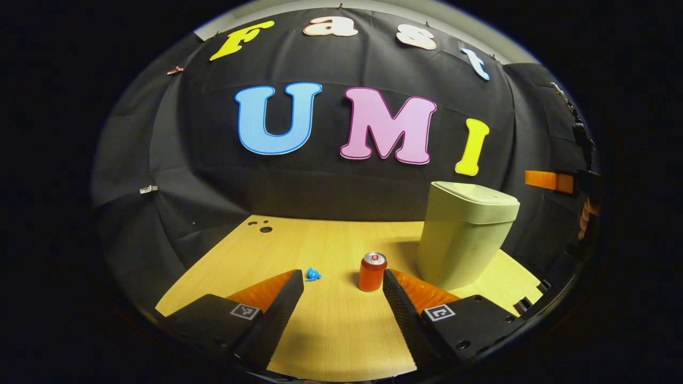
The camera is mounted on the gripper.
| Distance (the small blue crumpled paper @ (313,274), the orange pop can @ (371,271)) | 6.2 inches. |
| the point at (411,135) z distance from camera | 22.5 inches. |
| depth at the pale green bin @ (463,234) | 10.5 inches. |
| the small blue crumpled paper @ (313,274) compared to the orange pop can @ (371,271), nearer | The orange pop can. |
